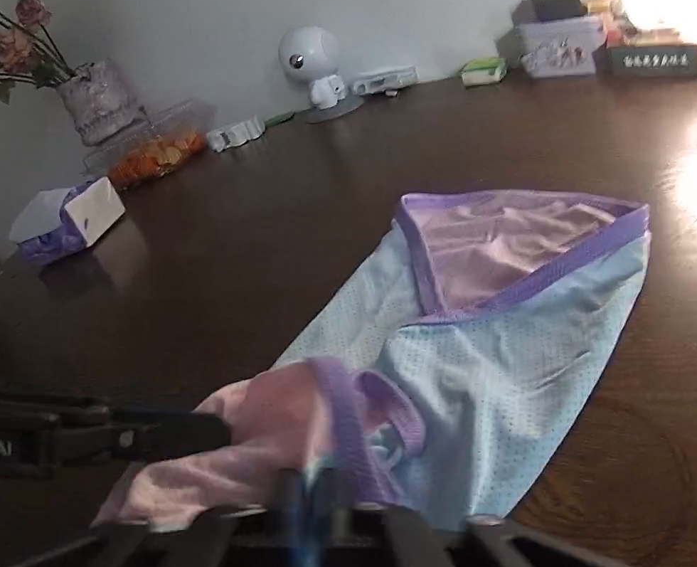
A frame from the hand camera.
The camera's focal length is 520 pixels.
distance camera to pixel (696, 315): 198 millimeters
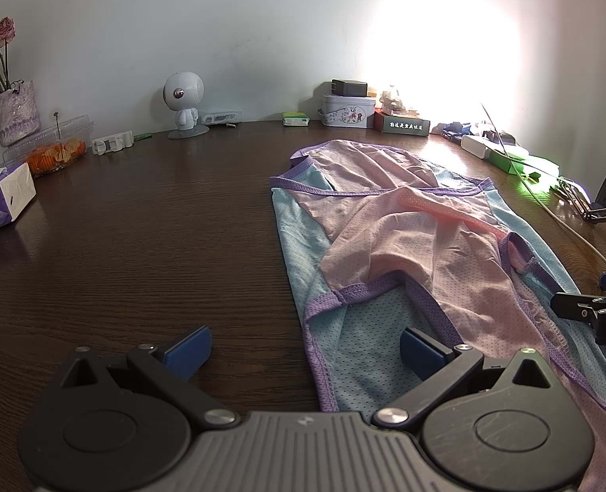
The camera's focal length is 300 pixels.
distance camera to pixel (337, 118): 547 millimeters
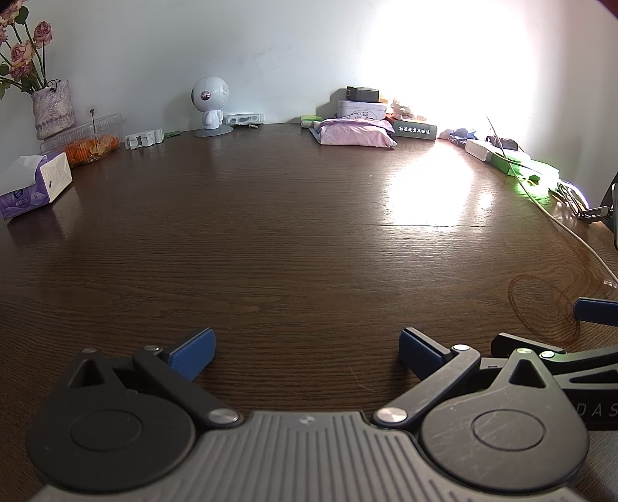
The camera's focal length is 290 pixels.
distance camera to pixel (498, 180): 385 millimeters
